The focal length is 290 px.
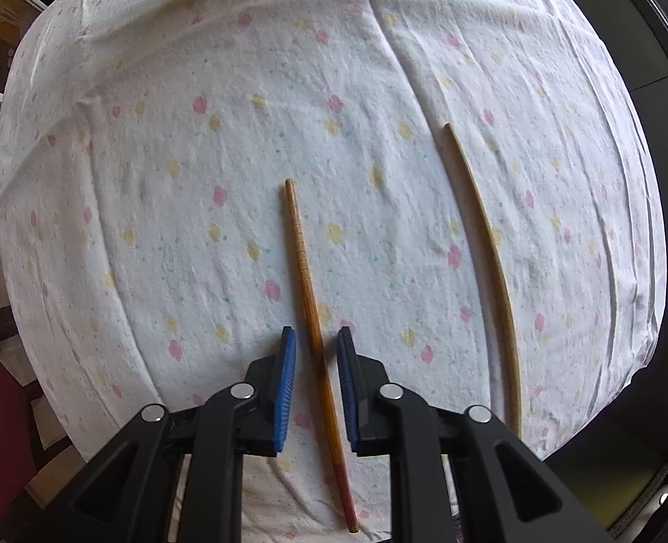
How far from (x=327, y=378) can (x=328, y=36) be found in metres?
0.17

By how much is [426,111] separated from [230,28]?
0.374ft

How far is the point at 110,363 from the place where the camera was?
4.96 inches

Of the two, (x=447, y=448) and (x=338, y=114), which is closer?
(x=447, y=448)

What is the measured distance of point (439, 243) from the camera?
5.07 inches

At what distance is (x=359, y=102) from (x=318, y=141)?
28 millimetres

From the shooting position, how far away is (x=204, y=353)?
0.422 ft

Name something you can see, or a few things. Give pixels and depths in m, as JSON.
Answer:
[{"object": "darker chopstick", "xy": [312, 315], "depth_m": 0.128}]

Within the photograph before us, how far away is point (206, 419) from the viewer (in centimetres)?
6.3

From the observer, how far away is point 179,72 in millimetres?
111

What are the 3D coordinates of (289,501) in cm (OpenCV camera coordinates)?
(-2.5, 14.9, 14.2)

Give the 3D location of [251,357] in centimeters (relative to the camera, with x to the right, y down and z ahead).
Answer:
(-3.9, 4.1, 13.0)

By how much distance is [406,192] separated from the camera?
0.12 meters

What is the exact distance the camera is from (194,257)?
0.12 m

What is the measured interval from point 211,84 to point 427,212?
0.12m

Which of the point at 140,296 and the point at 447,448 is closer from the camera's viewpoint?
the point at 447,448

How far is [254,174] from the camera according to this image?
0.12 m
